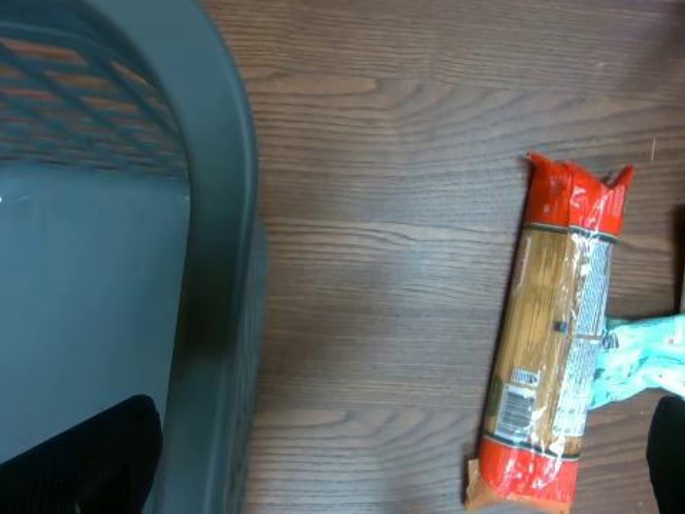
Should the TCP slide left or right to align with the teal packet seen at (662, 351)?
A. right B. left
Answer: A
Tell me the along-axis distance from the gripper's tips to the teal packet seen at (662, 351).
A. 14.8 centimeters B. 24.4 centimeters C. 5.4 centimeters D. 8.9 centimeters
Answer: B
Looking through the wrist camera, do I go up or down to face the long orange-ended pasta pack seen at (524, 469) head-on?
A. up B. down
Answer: B
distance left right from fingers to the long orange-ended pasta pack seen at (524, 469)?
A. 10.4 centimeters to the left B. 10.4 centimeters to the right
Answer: B
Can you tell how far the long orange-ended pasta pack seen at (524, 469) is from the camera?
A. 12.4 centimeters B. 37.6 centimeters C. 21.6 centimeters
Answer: B
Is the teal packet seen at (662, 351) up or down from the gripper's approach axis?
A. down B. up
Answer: A
